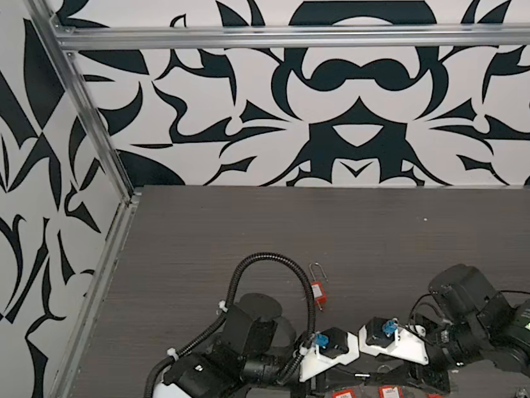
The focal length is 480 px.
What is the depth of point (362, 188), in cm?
125.9
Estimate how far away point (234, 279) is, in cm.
58.9
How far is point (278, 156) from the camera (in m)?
1.215
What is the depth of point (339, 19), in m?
0.950
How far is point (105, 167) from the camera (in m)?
1.203
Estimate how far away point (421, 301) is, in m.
0.639
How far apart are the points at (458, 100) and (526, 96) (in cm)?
15.2
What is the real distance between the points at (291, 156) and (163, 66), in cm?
35.5
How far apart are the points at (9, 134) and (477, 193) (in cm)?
102.6
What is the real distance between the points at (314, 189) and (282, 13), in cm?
46.3
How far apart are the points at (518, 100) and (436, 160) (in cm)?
23.9
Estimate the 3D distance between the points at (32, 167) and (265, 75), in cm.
49.2
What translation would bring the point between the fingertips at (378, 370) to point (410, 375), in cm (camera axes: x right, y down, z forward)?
3.5, -1.6, -8.3
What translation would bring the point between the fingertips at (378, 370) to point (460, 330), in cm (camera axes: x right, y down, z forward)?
9.6, -8.0, -10.7
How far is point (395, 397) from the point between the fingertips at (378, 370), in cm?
18.2
